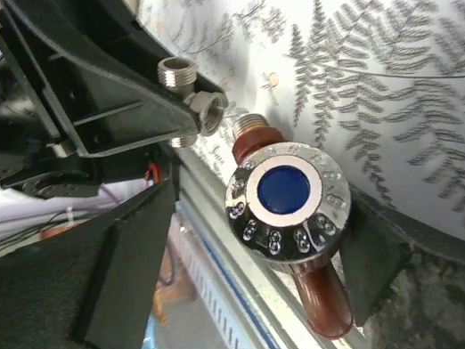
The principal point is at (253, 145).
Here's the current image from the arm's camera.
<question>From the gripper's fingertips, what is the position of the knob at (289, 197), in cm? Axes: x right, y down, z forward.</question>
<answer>1.2, -0.2, -3.6</answer>
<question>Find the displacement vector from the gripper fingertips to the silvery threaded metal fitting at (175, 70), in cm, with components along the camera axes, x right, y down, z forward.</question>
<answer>-4.1, -5.8, 3.6</answer>
